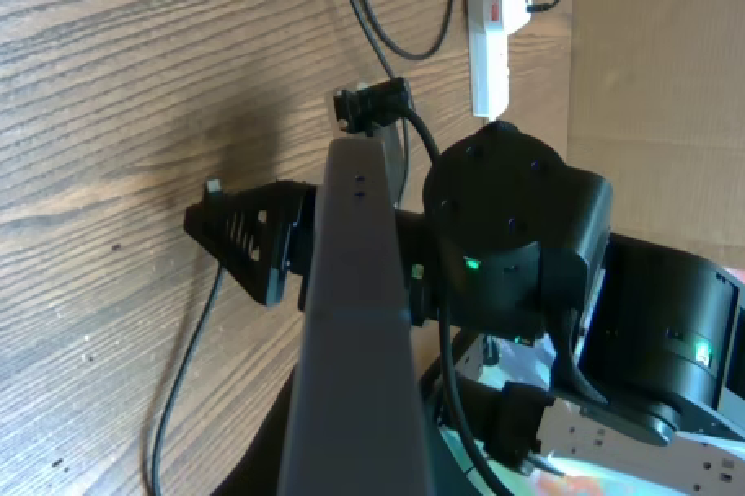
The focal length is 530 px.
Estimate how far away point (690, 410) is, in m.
0.223
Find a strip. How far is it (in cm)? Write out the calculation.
Position in the image: (488, 7)
Opposite edges: (468, 26), (527, 23)
Span in pixels = √((527 - 468)² + (26 - 23)²) = 59 px
Actual span ≈ 6.4 cm
Depth = focal length · actual span / span in pixels = 530 · 6.4 / 59 = 57.5 cm
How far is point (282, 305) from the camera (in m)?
0.425
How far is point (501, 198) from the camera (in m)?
0.208
